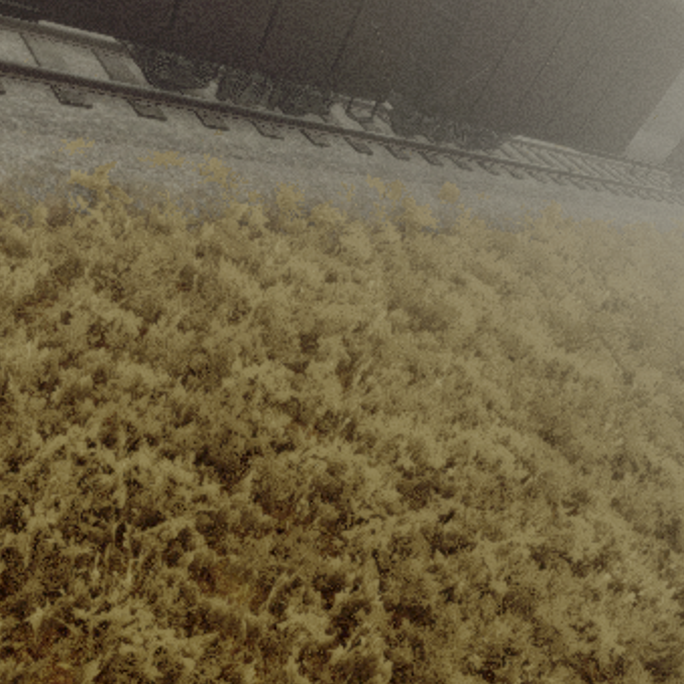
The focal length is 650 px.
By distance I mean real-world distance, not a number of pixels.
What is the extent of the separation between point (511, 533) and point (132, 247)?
16.2ft

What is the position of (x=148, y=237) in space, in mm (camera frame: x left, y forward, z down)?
(2023, 6860, -1130)

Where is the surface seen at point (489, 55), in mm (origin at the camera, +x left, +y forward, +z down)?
(-2680, 11188, -5185)

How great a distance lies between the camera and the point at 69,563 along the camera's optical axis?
446cm

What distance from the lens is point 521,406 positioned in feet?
26.8

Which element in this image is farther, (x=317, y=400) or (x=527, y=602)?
(x=317, y=400)

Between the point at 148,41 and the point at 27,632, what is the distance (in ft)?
21.6

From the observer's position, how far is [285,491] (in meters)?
5.74

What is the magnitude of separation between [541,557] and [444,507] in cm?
120

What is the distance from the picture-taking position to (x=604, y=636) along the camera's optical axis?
19.1ft

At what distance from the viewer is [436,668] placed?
5017mm

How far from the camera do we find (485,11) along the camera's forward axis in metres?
10.4

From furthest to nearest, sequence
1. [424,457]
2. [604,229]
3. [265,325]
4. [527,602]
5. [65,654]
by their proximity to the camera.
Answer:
[604,229], [265,325], [424,457], [527,602], [65,654]

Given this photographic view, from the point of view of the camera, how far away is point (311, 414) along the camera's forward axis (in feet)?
22.2

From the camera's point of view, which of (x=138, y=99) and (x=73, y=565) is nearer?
(x=73, y=565)

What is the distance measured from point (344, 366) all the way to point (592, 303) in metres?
6.58

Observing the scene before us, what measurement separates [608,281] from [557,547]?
307 inches

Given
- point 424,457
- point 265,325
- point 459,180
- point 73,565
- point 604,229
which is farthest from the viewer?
point 604,229

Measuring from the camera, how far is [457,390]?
8374mm

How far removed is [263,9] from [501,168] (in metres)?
8.45

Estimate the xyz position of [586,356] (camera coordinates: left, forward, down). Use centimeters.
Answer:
(-388, 1004, 20)

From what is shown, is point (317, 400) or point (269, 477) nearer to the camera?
point (269, 477)

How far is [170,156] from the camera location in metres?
8.54
